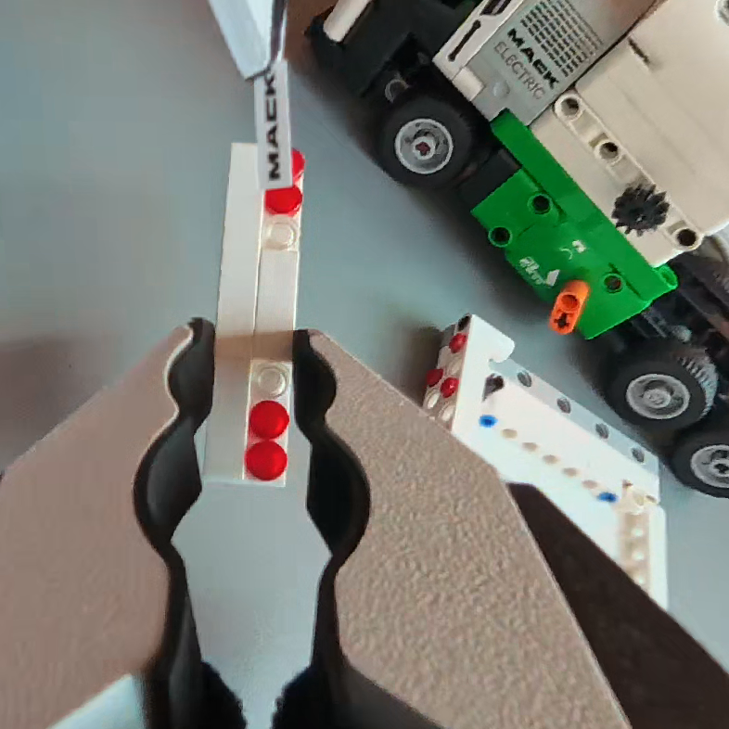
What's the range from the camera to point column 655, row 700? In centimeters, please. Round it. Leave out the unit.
7

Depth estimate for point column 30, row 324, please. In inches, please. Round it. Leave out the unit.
6

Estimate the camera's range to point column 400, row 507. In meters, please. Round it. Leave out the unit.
0.09

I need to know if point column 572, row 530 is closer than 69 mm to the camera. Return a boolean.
False

